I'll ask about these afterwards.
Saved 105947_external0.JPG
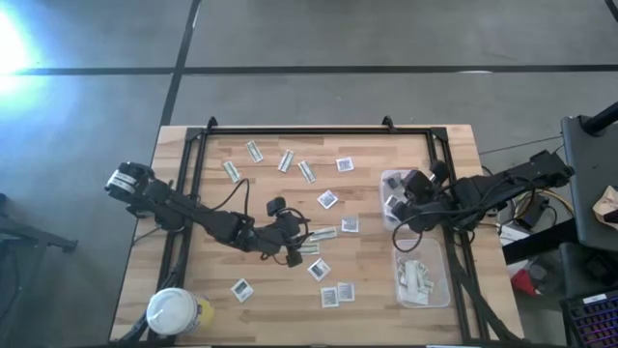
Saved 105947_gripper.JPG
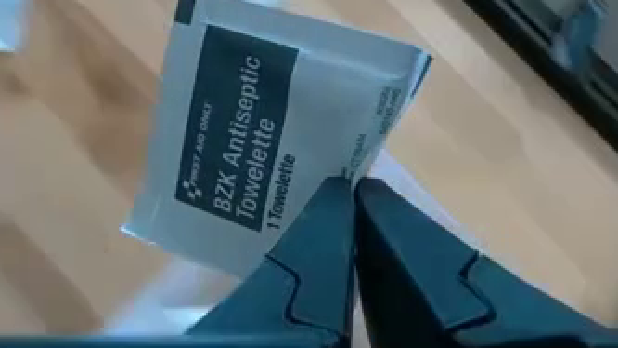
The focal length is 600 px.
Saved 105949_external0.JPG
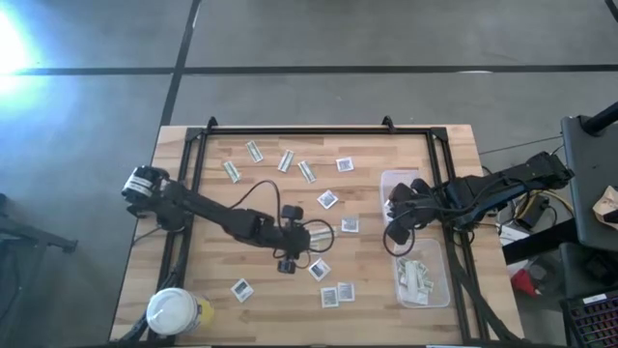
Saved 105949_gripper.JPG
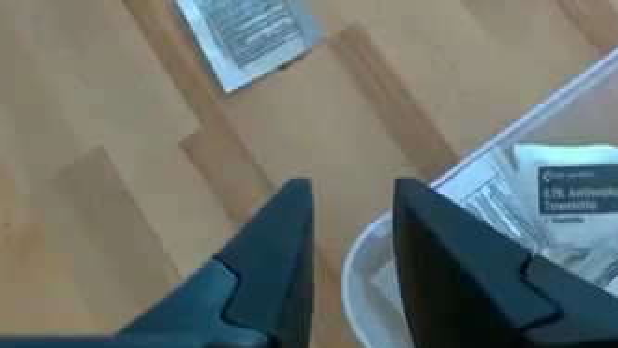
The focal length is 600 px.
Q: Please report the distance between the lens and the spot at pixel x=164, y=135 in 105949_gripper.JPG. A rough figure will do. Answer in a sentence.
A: The spot at pixel x=164, y=135 in 105949_gripper.JPG sits 11 inches from the camera.
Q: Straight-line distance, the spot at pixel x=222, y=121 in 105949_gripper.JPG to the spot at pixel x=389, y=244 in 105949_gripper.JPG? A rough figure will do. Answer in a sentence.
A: The spot at pixel x=389, y=244 in 105949_gripper.JPG lies at a distance from the spot at pixel x=222, y=121 in 105949_gripper.JPG of about 4 inches.
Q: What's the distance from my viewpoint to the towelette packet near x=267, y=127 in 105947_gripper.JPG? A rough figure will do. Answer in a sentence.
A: The camera is separated from the towelette packet near x=267, y=127 in 105947_gripper.JPG by 4 inches.
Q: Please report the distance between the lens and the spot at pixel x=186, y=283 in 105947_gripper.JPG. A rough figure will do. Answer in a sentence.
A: The spot at pixel x=186, y=283 in 105947_gripper.JPG is at a depth of 12 inches.
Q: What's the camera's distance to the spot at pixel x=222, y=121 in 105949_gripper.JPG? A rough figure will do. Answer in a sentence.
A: The range from the camera to the spot at pixel x=222, y=121 in 105949_gripper.JPG is 11 inches.
